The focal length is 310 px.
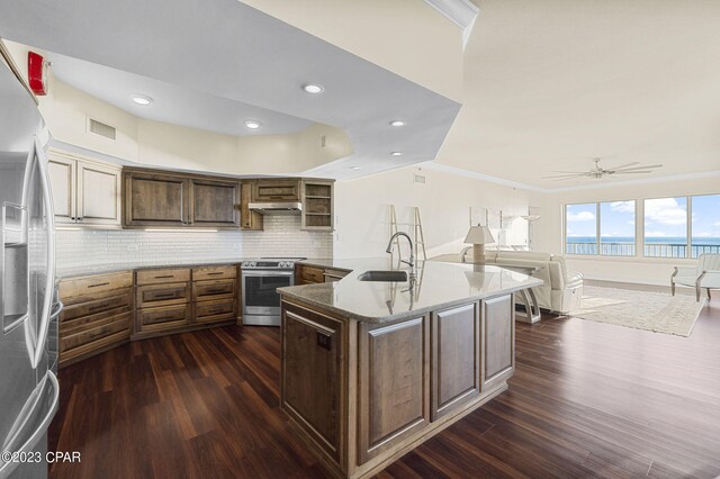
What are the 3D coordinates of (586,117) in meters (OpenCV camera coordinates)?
(2.81, -1.51, 3.79)

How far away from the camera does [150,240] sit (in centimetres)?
428

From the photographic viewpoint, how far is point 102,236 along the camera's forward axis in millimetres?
3896

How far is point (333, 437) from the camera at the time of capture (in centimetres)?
167

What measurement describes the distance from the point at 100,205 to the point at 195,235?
48.9 inches

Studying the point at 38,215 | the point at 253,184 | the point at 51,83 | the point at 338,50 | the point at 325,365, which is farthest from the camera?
the point at 253,184

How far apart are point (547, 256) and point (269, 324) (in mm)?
4266

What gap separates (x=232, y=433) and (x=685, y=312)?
673 centimetres

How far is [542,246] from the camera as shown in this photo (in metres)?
9.57

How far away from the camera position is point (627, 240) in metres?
8.25

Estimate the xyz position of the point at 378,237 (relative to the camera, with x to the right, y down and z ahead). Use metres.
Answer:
(0.34, -0.03, 5.55)

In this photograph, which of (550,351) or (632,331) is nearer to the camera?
(550,351)

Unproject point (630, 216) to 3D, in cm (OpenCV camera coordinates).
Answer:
(730, -62, 825)

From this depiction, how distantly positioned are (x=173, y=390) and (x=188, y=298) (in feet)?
5.84

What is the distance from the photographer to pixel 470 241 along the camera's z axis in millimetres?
4684

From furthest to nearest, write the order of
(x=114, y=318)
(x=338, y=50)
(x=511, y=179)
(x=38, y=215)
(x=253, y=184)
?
(x=511, y=179) > (x=253, y=184) > (x=114, y=318) > (x=338, y=50) > (x=38, y=215)

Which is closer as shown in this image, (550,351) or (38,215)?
(38,215)

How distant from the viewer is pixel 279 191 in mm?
4605

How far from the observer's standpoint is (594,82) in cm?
289

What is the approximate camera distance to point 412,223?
596 centimetres

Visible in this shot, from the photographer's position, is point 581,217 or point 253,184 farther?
point 581,217

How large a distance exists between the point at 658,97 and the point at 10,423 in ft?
17.1

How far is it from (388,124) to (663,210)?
9085 millimetres
